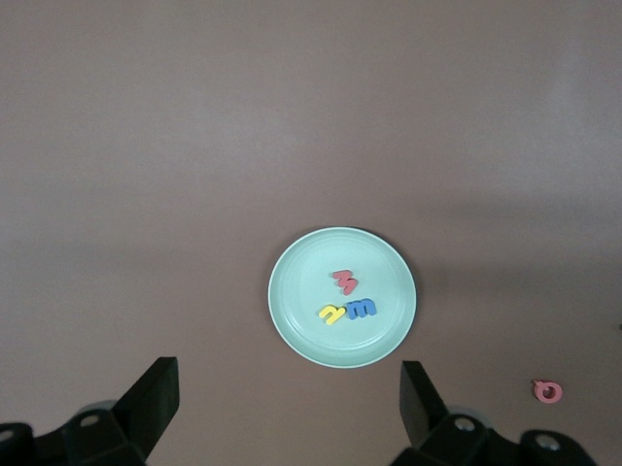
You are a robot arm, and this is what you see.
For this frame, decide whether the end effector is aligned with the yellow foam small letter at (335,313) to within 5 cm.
no
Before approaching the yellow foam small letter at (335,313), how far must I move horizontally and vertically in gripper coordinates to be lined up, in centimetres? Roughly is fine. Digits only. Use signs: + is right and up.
(4, -8)
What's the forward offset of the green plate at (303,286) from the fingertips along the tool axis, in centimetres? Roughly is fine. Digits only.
37
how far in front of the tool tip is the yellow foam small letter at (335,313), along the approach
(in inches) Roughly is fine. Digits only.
14
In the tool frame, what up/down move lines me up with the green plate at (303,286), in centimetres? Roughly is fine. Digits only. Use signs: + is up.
-4
